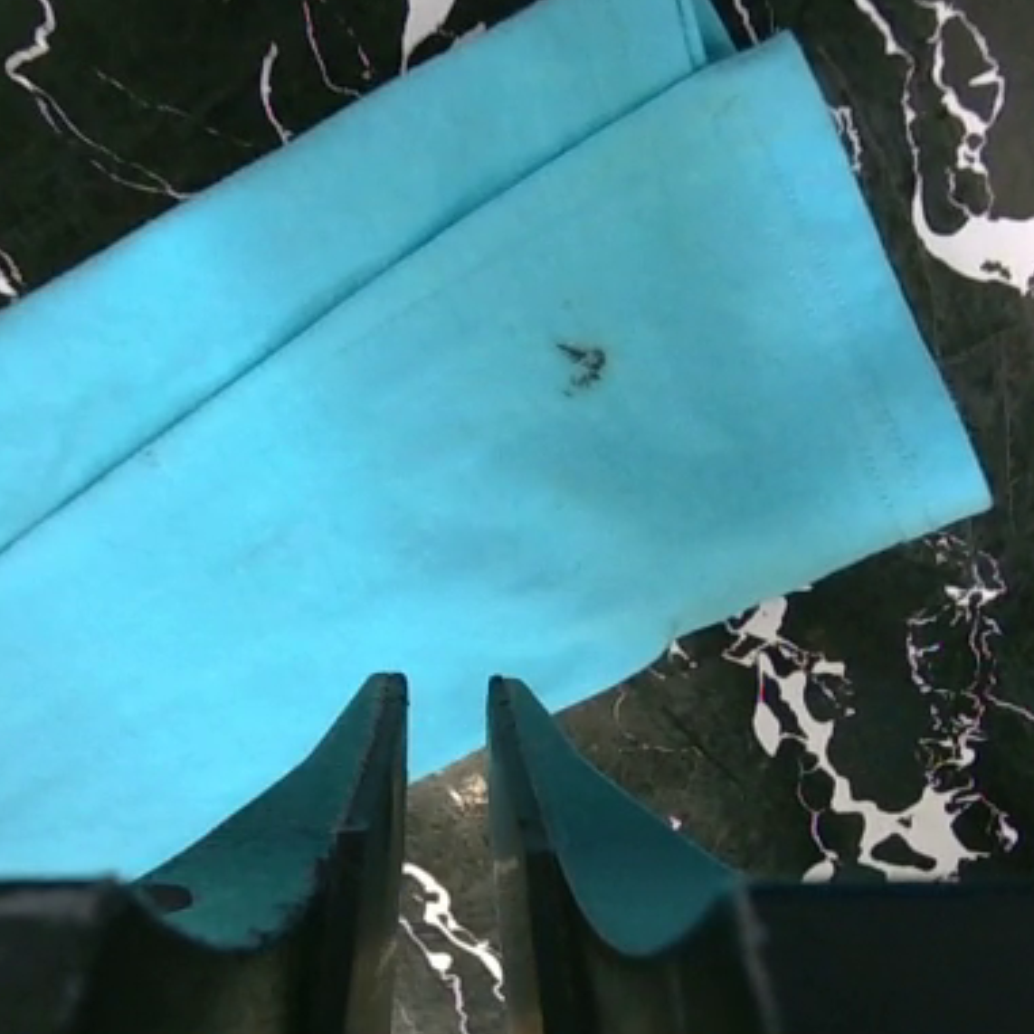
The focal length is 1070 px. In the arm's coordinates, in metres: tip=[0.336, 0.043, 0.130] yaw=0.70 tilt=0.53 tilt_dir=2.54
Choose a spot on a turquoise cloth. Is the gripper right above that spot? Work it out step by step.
Turquoise cloth: at (533, 370)
Where the gripper would land: (523, 476)
Offset right in the picture ≈ 0.002 m
Offset up in the picture ≈ 0.026 m
Picture right, in the arm's axes = (cos(yaw), sin(yaw)) = (cos(0.70), sin(0.70)) = (0.765, 0.644)
Picture up, in the arm's axes = (-sin(yaw), cos(yaw)) = (-0.644, 0.765)
Move = offset right × picture right + offset up × picture up = 0.002 × (0.765, 0.644) + 0.026 × (-0.644, 0.765) = (-0.015, 0.021) m
Target = tip + move = (0.336, 0.043) + (-0.015, 0.021) = (0.321, 0.064) m
Distance to move = √((-0.015)² + 0.021²) = 0.026 m
Lined up (within 0.02 m)? 0.026 ≥ 0.02, so no
